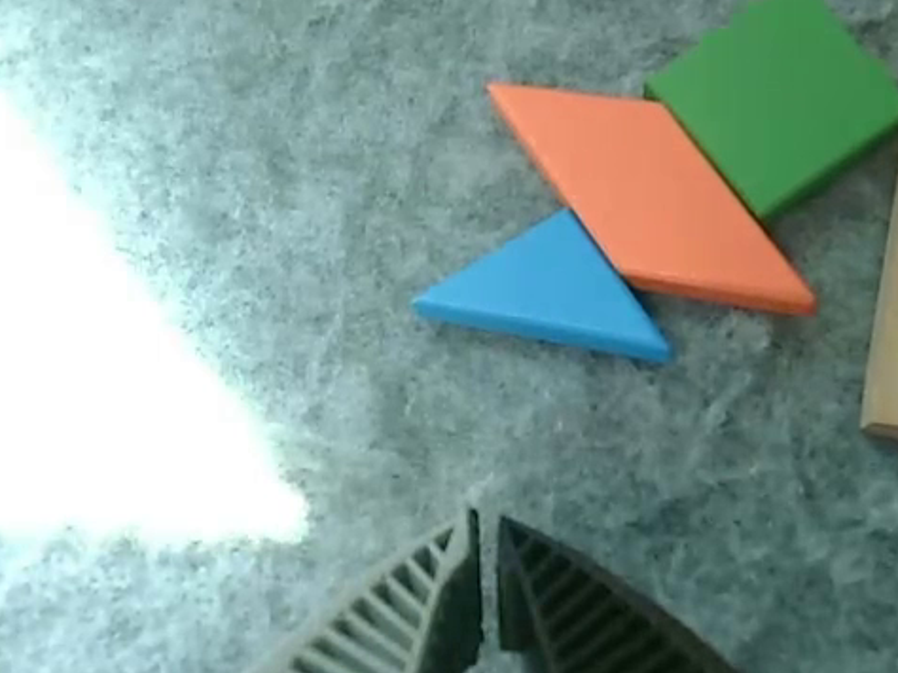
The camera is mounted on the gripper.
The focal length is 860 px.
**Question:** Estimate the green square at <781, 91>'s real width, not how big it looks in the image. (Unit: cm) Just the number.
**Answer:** 3.2

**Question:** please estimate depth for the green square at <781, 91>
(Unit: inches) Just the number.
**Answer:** 5.7

